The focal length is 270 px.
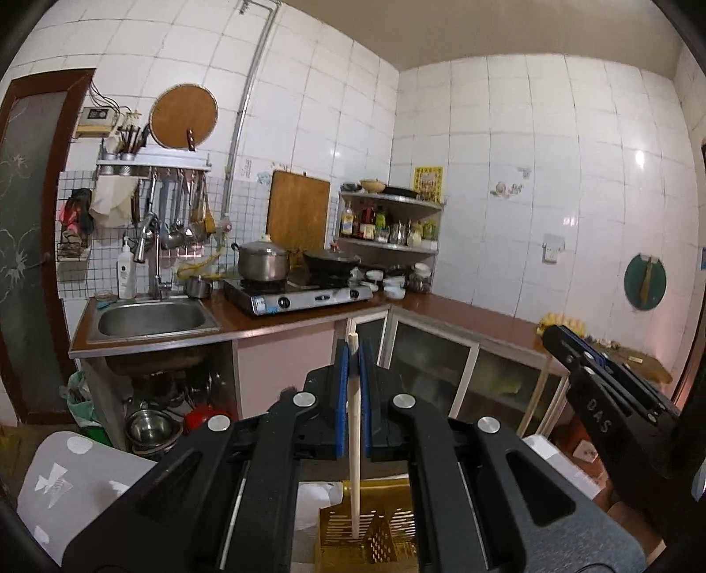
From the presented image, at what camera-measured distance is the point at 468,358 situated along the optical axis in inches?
47.64

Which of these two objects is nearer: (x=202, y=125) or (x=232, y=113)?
(x=202, y=125)

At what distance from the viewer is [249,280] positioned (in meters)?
1.164

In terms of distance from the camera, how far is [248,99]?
1180 mm

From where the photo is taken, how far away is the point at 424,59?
1697 mm

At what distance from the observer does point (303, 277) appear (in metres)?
1.452

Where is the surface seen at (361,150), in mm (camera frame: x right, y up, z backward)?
(61, 985, -1889)

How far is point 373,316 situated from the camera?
1.446 meters

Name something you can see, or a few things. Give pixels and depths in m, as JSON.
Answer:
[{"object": "two-burner stove", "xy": [300, 295], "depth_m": 1.167}, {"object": "pot", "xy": [263, 262], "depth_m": 1.129}, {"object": "rack", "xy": [159, 163], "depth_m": 0.912}, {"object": "steel sink", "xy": [152, 318], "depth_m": 0.844}, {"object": "wok", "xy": [331, 260], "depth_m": 1.381}]

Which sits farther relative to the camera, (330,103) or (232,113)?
(330,103)

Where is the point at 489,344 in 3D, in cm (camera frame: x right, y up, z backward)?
(63.3, -29.4, -113.0)

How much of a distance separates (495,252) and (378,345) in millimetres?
969

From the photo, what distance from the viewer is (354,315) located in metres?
1.336

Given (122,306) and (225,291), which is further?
(225,291)

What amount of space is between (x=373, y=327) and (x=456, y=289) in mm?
741

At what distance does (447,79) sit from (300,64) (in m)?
1.185

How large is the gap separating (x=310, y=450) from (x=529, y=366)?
1.277 metres

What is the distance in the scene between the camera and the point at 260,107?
4.146 feet
